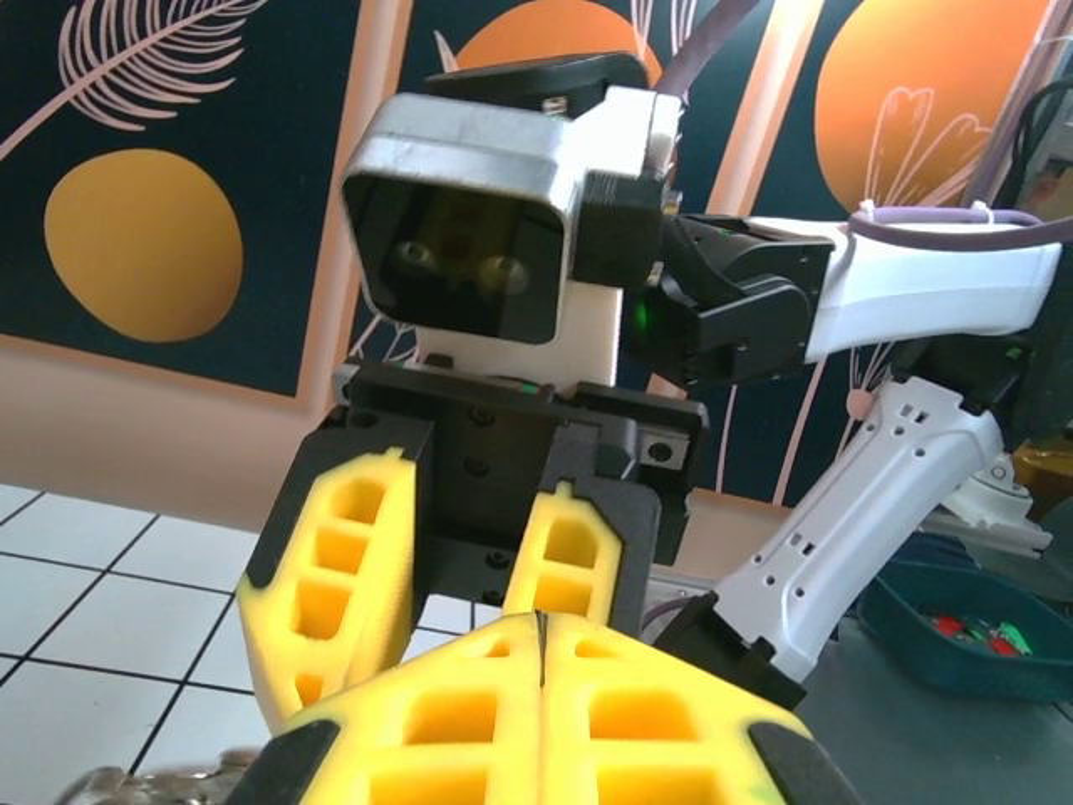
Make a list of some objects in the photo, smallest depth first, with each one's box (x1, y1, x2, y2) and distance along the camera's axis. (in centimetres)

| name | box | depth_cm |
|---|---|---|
| teal plastic bin | [858, 562, 1073, 703] | 71.5 |
| small red object | [932, 615, 966, 637] | 79.7 |

